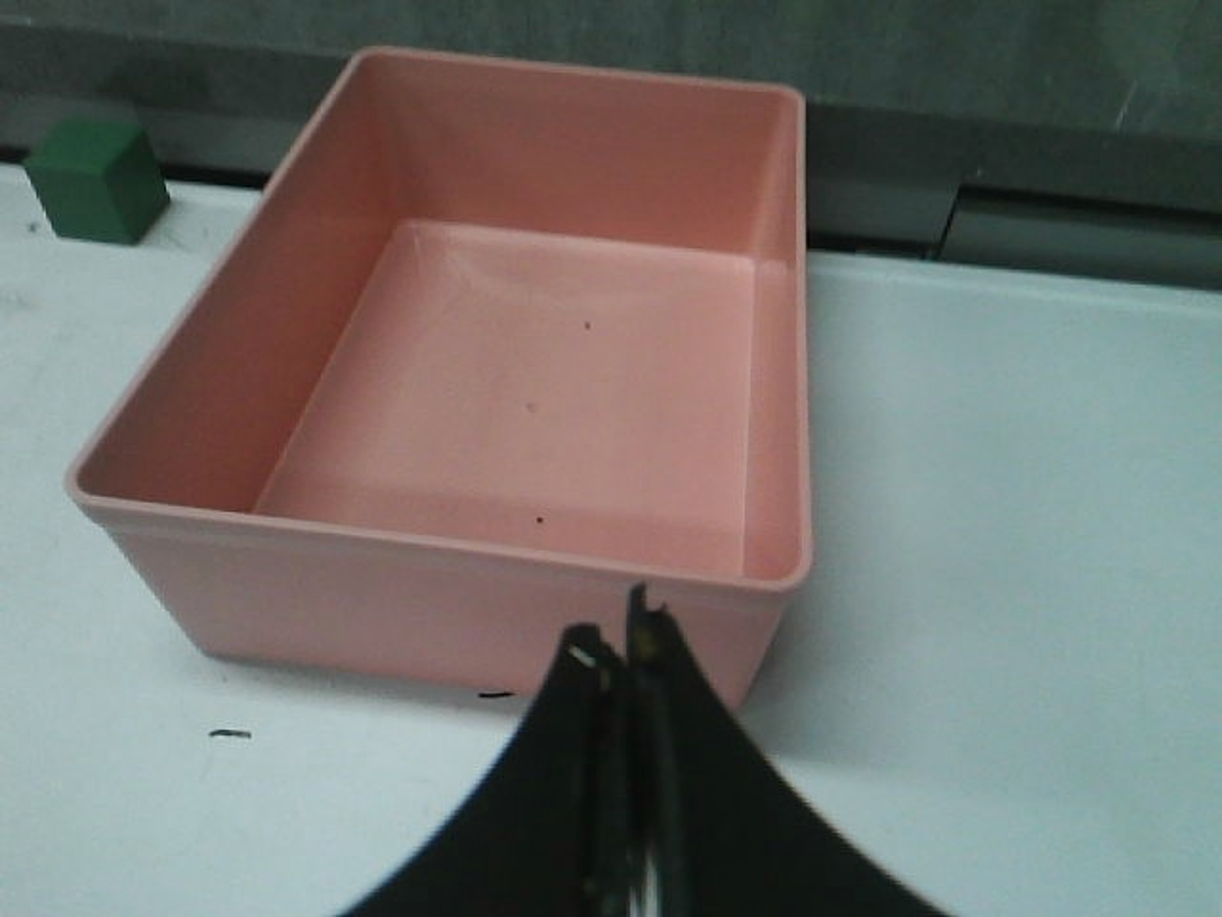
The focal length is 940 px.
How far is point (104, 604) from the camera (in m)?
0.39
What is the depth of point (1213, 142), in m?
0.49
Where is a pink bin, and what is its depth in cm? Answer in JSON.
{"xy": [482, 386], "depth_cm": 47.6}
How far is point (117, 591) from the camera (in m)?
0.39
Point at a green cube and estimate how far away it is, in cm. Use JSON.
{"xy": [96, 176], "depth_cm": 51.9}
